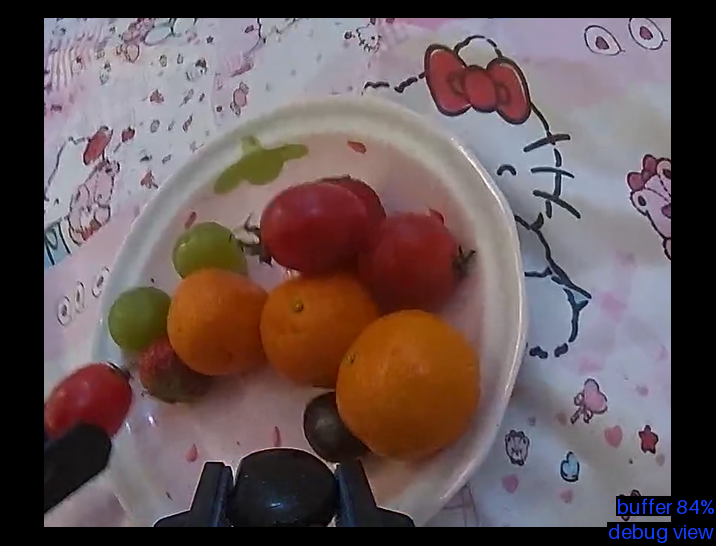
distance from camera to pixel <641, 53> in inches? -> 5.8
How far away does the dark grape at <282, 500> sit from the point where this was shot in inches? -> 4.0
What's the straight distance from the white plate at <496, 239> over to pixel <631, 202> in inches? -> 2.0
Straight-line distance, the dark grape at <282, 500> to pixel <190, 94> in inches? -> 10.0
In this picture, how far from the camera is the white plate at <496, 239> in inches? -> 5.8
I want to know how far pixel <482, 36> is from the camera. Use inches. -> 6.9
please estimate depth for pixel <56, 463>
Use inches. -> 4.6
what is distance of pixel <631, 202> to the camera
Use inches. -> 5.6
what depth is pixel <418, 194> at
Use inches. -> 7.2
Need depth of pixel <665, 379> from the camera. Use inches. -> 4.6
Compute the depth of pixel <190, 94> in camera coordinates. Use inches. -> 10.8
